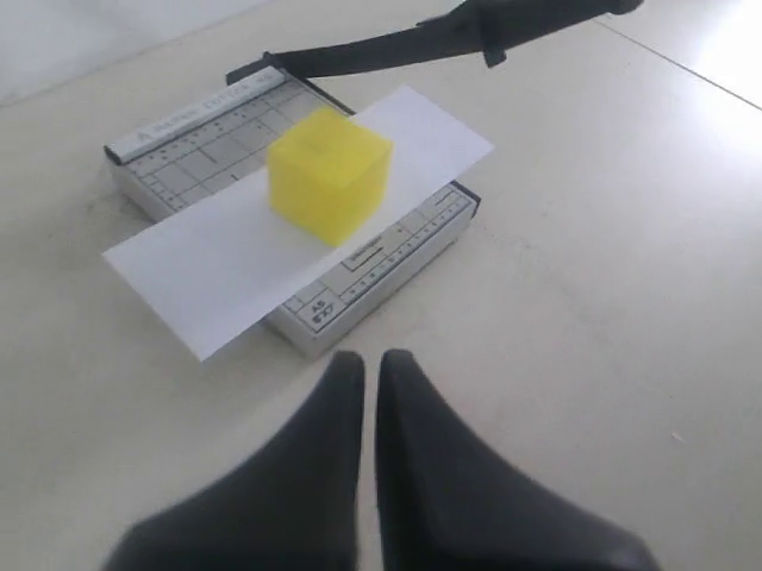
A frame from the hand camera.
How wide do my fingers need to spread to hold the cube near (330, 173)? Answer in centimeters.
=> Just about 9.0 centimeters.
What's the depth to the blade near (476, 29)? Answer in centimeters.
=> It's about 38.7 centimeters away.
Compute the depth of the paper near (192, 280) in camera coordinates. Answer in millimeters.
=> 386 millimeters from the camera.
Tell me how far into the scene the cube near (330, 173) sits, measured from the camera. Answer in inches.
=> Maybe 14.8 inches.
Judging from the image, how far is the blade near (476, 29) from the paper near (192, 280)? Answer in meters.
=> Straight line: 0.249 meters.
